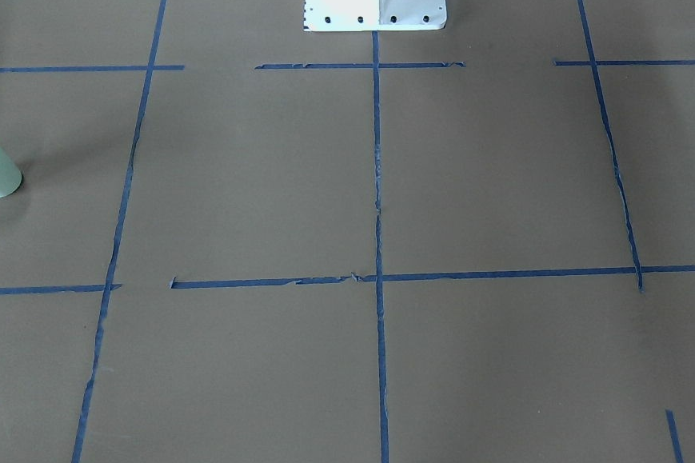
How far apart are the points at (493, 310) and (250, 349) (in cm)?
35.4
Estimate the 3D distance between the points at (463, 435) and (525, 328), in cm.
17.6
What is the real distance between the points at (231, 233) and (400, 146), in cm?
30.4
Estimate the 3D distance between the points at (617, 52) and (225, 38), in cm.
72.2
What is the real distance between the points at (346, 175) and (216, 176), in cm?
20.8
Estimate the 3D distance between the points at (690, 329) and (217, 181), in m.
0.761
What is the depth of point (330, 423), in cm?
74.9
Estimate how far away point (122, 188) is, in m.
0.877
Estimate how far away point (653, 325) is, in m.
0.819
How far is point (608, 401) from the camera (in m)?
0.776
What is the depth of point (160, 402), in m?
0.752
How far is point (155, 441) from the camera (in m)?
0.730
